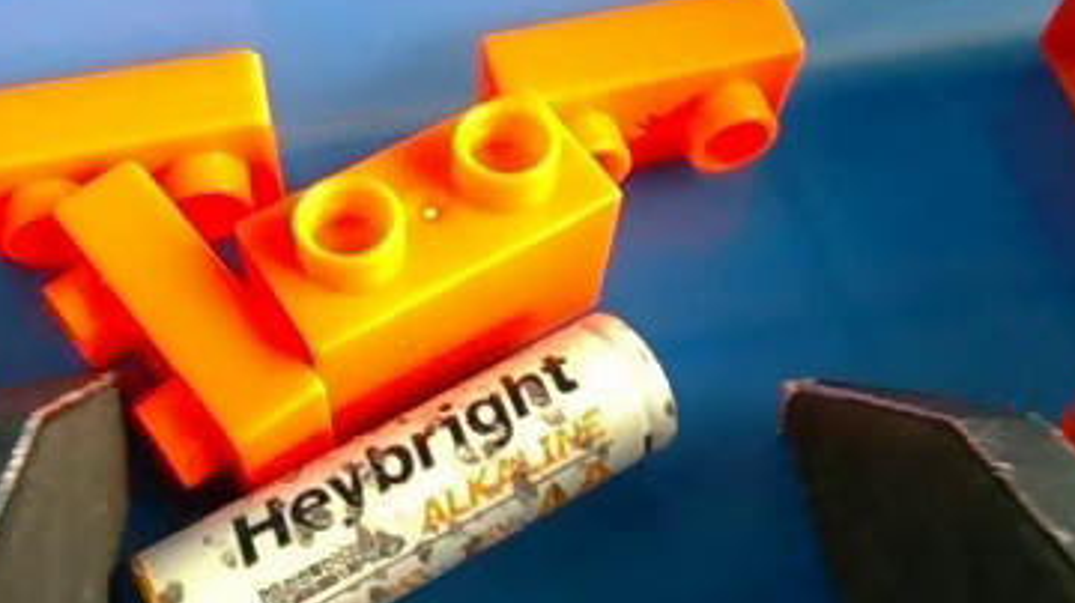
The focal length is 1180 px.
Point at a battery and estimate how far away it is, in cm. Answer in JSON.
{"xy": [407, 458], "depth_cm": 10.4}
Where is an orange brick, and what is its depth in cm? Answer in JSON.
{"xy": [443, 237], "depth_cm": 10.2}
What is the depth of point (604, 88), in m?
0.113
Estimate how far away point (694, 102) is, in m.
0.119
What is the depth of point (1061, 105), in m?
0.130
